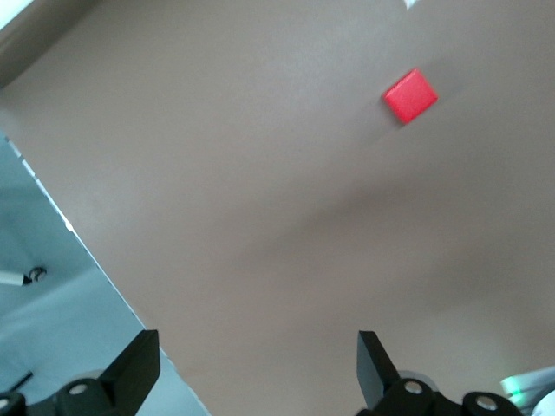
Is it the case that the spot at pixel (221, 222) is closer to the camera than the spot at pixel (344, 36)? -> nope
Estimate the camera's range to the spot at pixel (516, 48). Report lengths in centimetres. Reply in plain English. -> 43.2 cm from the camera.
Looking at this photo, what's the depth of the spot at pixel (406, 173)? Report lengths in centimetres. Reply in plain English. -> Roughly 50.2 cm from the viewpoint.
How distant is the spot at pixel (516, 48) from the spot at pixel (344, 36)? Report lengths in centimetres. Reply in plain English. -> I'd say 22.1 cm.
